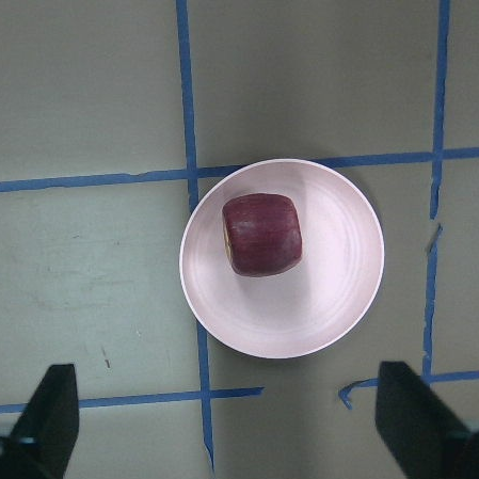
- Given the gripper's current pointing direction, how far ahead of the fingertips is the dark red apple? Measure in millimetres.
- about 265 mm
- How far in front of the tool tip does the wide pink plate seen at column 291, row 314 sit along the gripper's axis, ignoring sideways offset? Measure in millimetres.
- about 343 mm
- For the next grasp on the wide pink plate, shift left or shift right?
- right
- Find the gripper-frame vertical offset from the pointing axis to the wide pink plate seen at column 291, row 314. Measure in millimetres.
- 95 mm down
